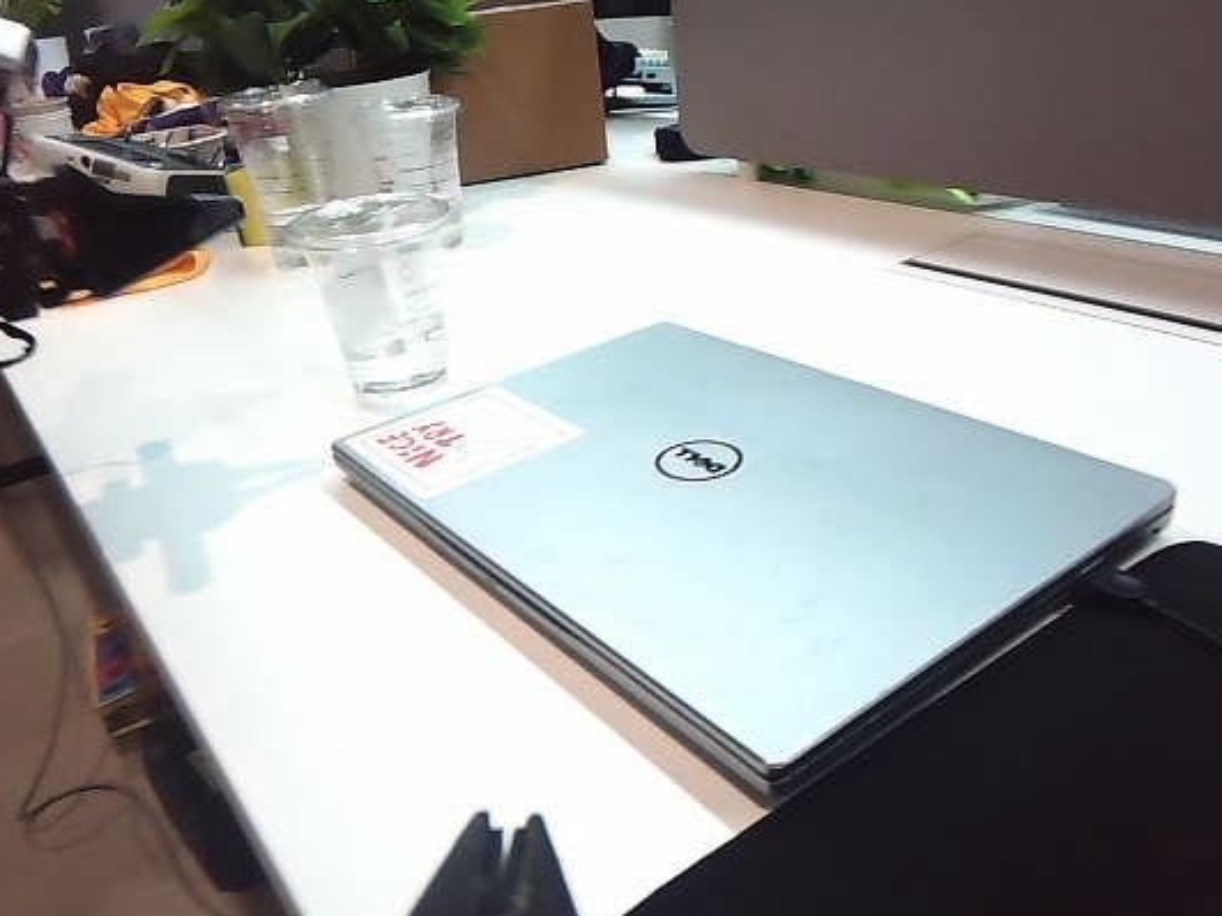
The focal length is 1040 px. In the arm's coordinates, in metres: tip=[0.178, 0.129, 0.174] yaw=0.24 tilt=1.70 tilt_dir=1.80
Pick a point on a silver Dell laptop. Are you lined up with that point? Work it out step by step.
Silver Dell laptop: at (783, 523)
Spot straight below the gripper: below the image
Error right in the image: about 0.064 m
Error up in the image: about 0.300 m
Image right, in the arm's axes = (cos(yaw), sin(yaw)) = (cos(0.24), sin(0.24)) = (0.971, 0.238)
Image up, in the arm's axes = (-sin(yaw), cos(yaw)) = (-0.238, 0.971)
Move = error right * image right + error up * image up = 0.064 * (0.971, 0.238) + 0.300 * (-0.238, 0.971) = (-0.009, 0.307) m
Goal = tip + move = (0.178, 0.129) + (-0.009, 0.307) = (0.169, 0.436) m
Distance to move = sqrt((-0.009)^2 + 0.307^2) = 0.307 m
Lined up (within 0.02 m)? 0.307 >= 0.02, so no
